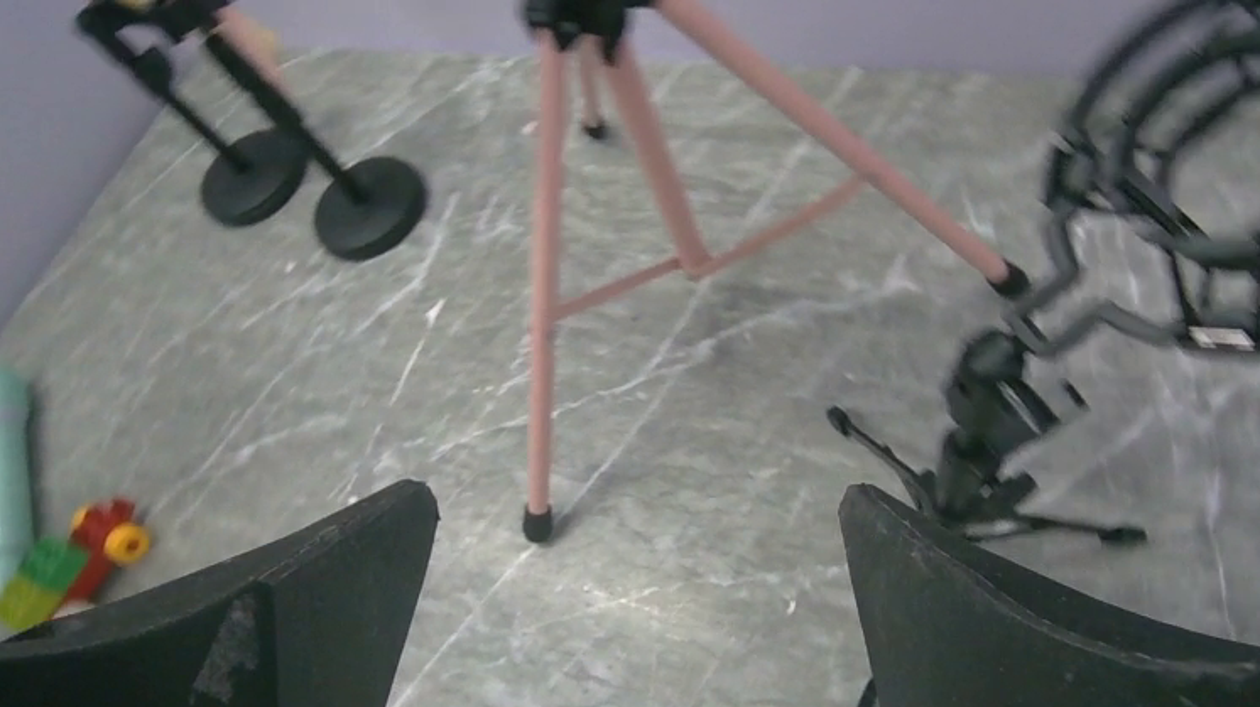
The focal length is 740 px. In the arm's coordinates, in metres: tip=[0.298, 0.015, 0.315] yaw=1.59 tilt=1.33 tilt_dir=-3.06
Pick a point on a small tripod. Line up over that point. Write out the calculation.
Small tripod: pixel (955, 485)
Where the gripper would land: (796, 663)
Gap right in the image ≈ 0.083 m
Gap up in the image ≈ 0.050 m
Image right, in the arm's axes = (cos(yaw), sin(yaw)) = (cos(1.59), sin(1.59)) = (-0.019, 1.000)
Image up, in the arm's axes = (-sin(yaw), cos(yaw)) = (-1.000, -0.019)
Move = gap right * image right + gap up * image up = 0.083 * (-0.019, 1.000) + 0.050 * (-1.000, -0.019) = (-0.052, 0.082) m
New position = tip + move = (0.298, 0.015) + (-0.052, 0.082) = (0.246, 0.097) m
Distance to move = sqrt((-0.052)^2 + 0.082^2) = 0.097 m
Lined up already (within 0.02 m)? 0.097 >= 0.02, so no
